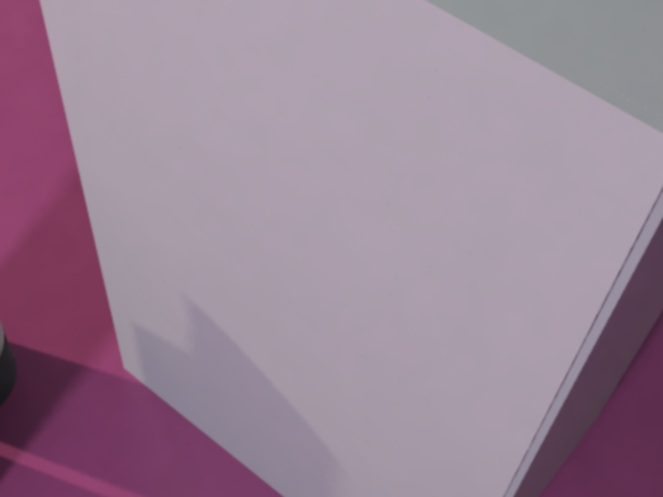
I'd like the distance from the camera to the surface at (284, 22). (Unit: centimeters) Leave out the unit. 30.6
I'd like the distance from the camera to the surface at (653, 277). (Unit: centimeters) Leave out the unit. 35.6
I'd like the distance from the camera to the surface at (151, 240). (Unit: centimeters) Leave out the unit. 47.6
I'd like the distance from the camera to the surface at (6, 406). (Unit: centimeters) Leave out the unit. 61.7
I'd like the distance from the camera to the surface at (468, 258). (Unit: centimeters) Leave out the unit. 32.4
I'd like the distance from the camera to the surface at (332, 451). (Unit: centimeters) Leave out the unit. 50.2
i need the depth for the surface at (174, 391)
(Unit: centimeters) Leave out the unit. 60.1
